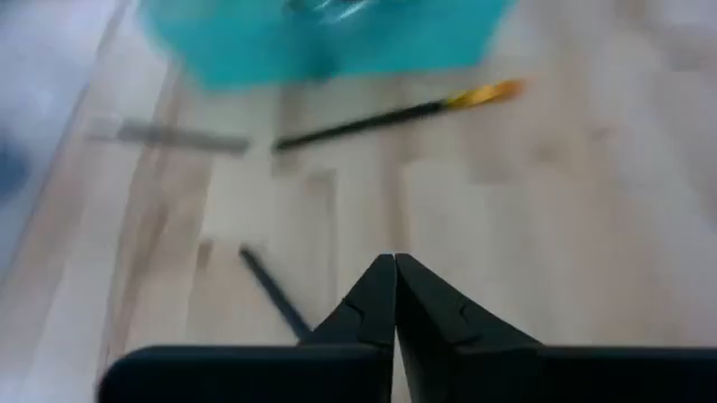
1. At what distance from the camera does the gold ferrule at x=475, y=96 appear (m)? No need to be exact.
0.26 m
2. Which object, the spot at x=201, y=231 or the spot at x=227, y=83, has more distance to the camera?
the spot at x=227, y=83
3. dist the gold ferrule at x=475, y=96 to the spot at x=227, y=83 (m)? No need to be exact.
0.19 m
